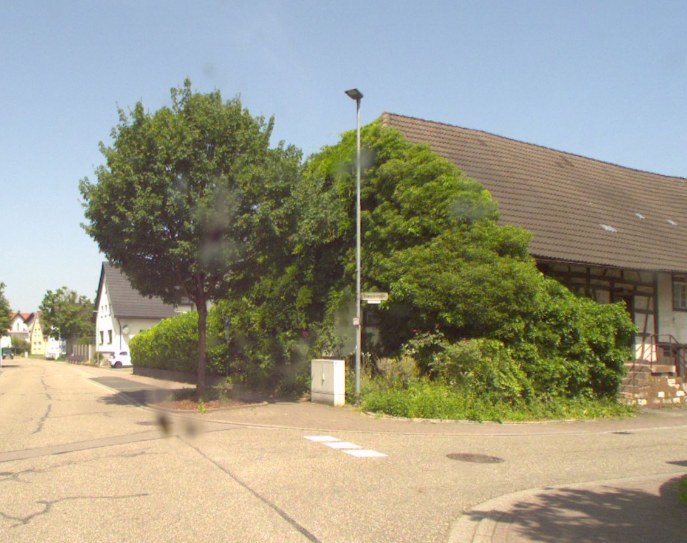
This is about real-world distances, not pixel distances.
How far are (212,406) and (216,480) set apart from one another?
7740 mm

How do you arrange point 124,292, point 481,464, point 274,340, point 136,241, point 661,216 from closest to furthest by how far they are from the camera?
point 481,464, point 136,241, point 274,340, point 661,216, point 124,292

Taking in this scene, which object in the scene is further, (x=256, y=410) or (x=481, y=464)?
(x=256, y=410)

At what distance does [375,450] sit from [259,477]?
2899 mm

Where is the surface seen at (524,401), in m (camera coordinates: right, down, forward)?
(3.99, 3.07, 15.21)

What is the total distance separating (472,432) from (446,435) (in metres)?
0.74

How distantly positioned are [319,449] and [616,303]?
11678mm

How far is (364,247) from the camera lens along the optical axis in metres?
18.5

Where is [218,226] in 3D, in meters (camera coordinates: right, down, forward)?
(-2.81, -1.02, 13.13)

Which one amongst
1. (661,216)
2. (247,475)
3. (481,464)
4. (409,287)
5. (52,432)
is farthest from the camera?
(661,216)

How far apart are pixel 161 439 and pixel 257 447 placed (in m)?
1.69

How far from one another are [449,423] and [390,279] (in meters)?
4.48

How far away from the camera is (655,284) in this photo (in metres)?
22.0

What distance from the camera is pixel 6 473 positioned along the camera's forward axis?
633 centimetres

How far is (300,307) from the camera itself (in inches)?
855

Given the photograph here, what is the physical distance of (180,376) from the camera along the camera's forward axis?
2745cm

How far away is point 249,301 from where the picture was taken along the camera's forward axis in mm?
21938

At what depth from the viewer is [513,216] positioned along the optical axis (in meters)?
18.7

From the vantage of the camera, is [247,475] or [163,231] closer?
[247,475]

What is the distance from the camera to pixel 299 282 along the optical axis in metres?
21.6

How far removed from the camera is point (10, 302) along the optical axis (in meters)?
52.4

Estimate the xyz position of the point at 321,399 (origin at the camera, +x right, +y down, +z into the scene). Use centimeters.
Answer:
(-67, 333, 1585)

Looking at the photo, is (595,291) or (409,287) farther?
(595,291)
